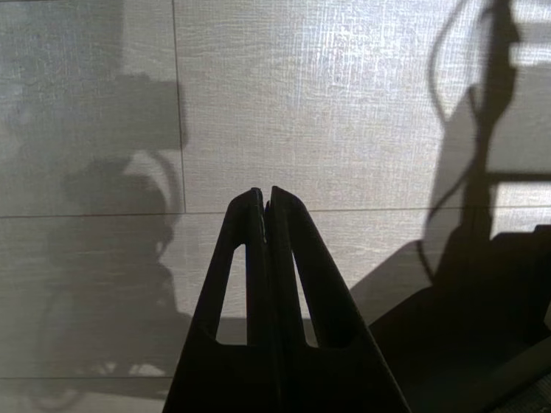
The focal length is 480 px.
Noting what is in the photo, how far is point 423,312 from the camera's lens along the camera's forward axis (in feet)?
1.709

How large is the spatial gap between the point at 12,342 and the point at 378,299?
399 millimetres

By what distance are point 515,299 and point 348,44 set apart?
1.036 feet

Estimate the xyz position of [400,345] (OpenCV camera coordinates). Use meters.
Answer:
(0.133, 0.150, 0.532)

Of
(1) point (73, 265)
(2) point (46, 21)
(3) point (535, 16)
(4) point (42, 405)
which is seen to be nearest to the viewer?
(2) point (46, 21)

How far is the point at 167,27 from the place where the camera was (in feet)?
1.336

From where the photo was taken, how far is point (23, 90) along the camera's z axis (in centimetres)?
41.3

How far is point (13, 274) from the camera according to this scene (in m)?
0.468

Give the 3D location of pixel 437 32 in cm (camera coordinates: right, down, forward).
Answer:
(13.5, -14.8, 42.9)

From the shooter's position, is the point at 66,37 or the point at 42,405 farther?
the point at 42,405

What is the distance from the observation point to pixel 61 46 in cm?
40.4

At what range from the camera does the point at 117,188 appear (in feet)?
1.471

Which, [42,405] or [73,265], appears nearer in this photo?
[73,265]

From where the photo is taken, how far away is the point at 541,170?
18.86 inches

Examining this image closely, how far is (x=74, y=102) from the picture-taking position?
1.378 ft

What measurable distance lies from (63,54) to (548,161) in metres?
0.451

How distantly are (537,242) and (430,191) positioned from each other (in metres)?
0.125

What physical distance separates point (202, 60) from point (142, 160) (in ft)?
0.347

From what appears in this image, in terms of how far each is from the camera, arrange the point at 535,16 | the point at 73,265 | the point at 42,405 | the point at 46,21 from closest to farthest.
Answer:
the point at 46,21 < the point at 535,16 < the point at 73,265 < the point at 42,405

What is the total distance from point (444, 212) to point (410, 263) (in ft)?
0.200

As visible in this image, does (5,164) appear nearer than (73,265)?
Yes

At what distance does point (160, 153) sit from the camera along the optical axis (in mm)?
441

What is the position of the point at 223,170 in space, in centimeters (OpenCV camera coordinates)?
(-5.0, -3.4, 45.1)
